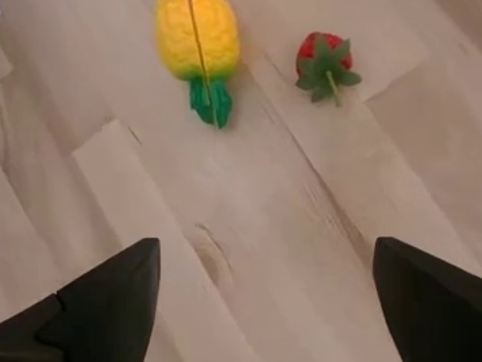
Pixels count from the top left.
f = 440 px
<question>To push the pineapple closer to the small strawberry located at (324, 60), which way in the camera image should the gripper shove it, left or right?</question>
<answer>right</answer>
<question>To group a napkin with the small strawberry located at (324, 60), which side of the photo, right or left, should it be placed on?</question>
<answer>right</answer>
